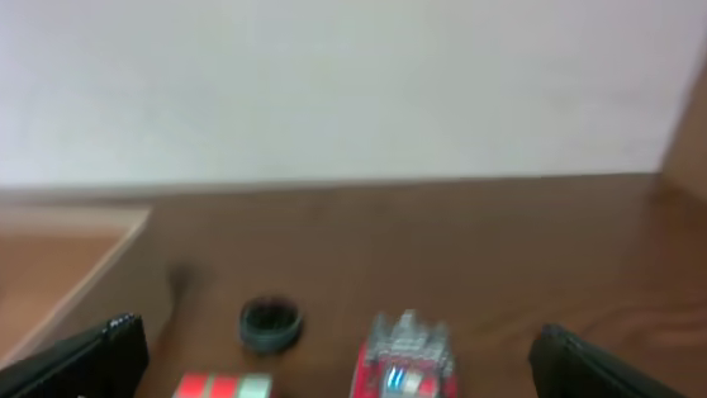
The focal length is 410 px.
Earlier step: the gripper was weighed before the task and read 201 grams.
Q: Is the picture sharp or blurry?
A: The picture is blurry, with the objects on the table looking soft and out of focus.
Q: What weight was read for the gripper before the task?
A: 201 grams
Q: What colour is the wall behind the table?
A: White
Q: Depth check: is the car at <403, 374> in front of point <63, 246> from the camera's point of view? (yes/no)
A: yes
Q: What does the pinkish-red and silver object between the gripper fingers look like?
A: A toy car
